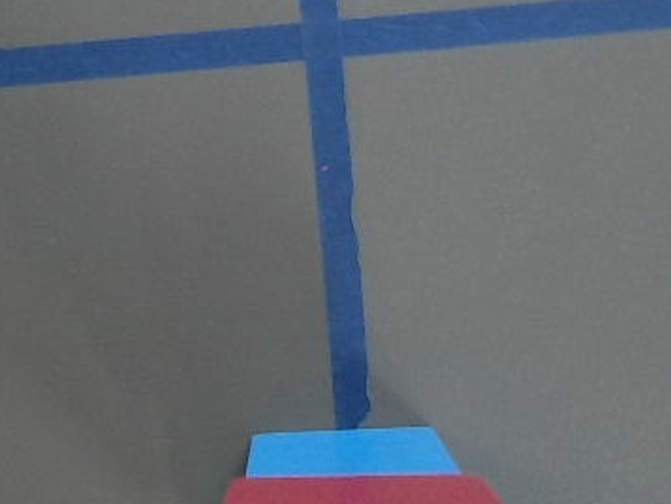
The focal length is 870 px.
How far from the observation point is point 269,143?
0.231 meters

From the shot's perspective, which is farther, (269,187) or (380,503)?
(269,187)

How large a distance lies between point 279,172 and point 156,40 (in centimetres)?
4.8

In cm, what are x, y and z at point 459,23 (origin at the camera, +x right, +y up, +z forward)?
(3.3, 6.1, 23.1)

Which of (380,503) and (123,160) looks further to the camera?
(123,160)

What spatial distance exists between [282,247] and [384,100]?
48 millimetres

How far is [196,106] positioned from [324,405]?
0.087 metres

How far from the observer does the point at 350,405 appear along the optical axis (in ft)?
0.775

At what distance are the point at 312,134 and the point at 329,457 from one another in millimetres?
83

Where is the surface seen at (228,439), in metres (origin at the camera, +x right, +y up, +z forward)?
(-0.029, -0.050, 0.235)

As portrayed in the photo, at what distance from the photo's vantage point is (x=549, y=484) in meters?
0.240

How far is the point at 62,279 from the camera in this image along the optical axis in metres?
0.230

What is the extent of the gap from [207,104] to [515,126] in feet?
0.270

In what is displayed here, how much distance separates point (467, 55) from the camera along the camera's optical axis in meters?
0.232

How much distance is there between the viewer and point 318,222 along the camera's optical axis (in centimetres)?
23.3

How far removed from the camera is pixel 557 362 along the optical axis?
238 mm

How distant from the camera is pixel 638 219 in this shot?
0.237 m

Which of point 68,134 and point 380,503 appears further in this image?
point 68,134

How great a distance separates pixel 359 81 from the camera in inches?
9.09

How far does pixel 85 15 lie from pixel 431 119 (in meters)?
0.096

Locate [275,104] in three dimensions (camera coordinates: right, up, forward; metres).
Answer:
(-0.016, 0.039, 0.230)
